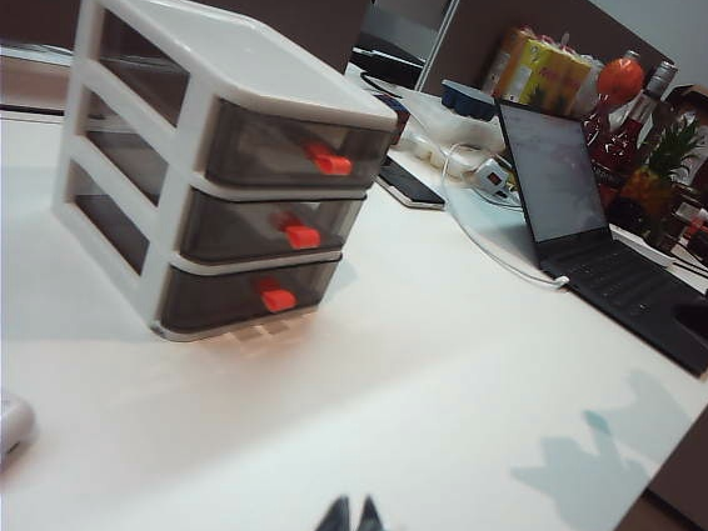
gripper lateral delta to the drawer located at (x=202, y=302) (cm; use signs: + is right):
-11.7
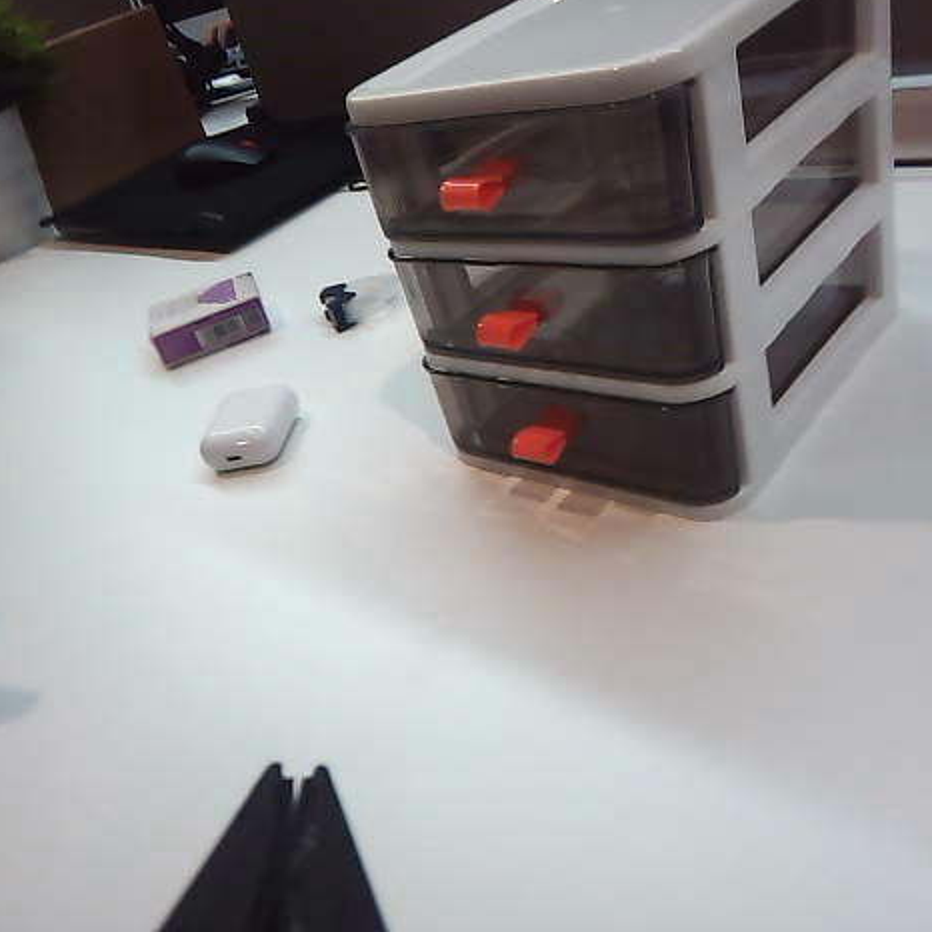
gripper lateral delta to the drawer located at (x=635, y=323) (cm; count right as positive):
8.5
